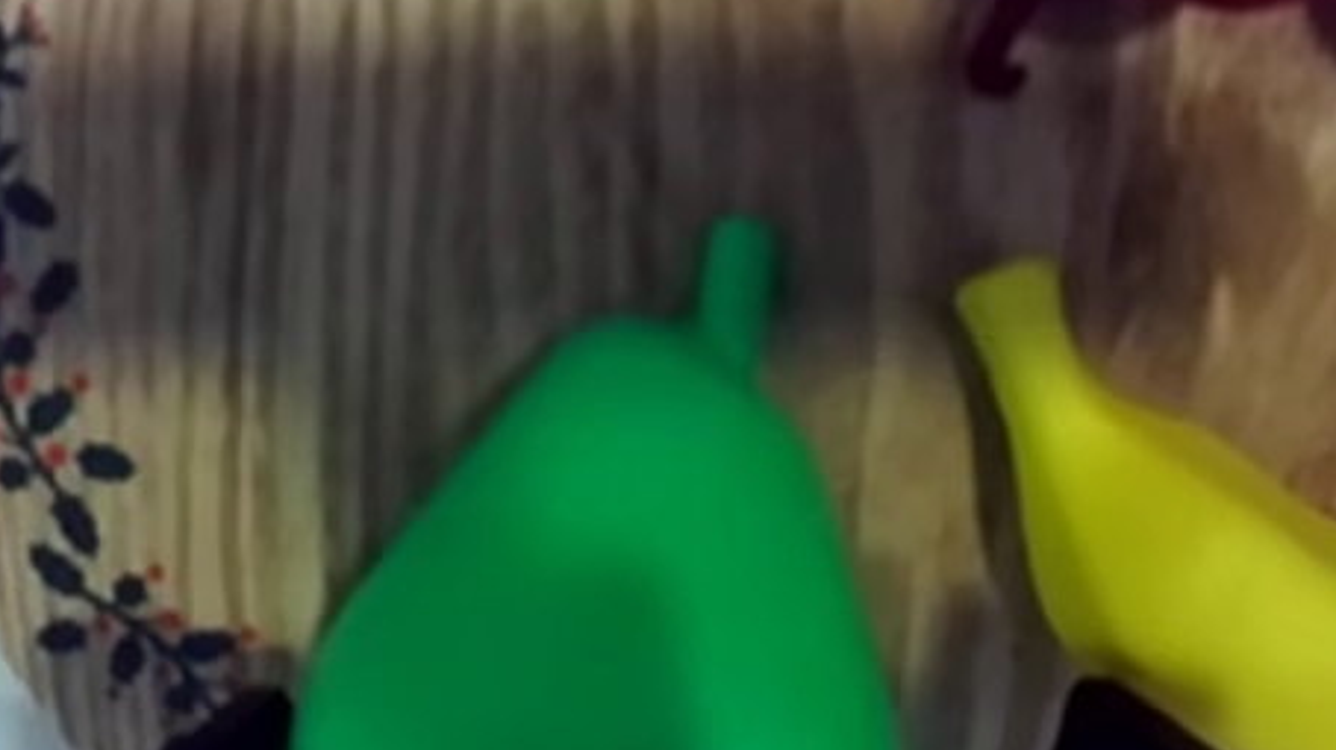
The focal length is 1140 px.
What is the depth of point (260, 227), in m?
0.13
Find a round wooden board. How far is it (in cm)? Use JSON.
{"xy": [266, 277], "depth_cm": 13.0}
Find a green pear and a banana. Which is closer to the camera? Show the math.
Green pear: at (604, 725), depth ~ 9.6 cm
Banana: at (1325, 619), depth ~ 12.5 cm
Depths: 9.6 < 12.5
Closer to the camera: green pear
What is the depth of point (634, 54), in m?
0.13
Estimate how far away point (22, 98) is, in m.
0.12
